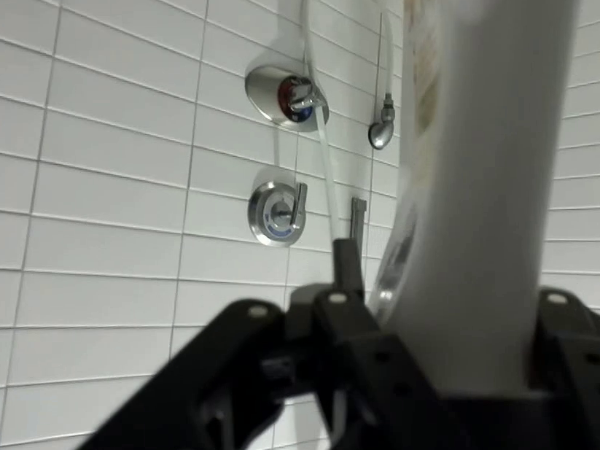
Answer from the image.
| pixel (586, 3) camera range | 129 centimetres |
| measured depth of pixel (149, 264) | 83 centimetres |
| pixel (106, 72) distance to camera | 81 centimetres |
